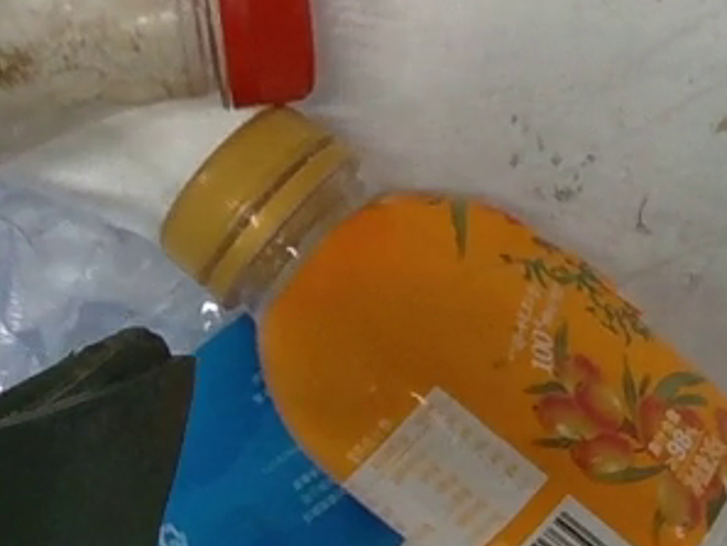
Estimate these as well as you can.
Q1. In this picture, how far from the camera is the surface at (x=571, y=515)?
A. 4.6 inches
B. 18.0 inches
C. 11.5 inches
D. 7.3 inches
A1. D

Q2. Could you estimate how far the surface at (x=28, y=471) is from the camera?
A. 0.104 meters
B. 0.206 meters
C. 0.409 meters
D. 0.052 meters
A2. A

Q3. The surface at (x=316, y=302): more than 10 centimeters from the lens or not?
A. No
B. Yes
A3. B

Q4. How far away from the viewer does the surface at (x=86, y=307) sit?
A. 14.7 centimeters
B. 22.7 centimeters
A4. B

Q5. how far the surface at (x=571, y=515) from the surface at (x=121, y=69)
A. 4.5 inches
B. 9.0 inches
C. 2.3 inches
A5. A

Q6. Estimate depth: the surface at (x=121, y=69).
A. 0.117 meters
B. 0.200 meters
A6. B

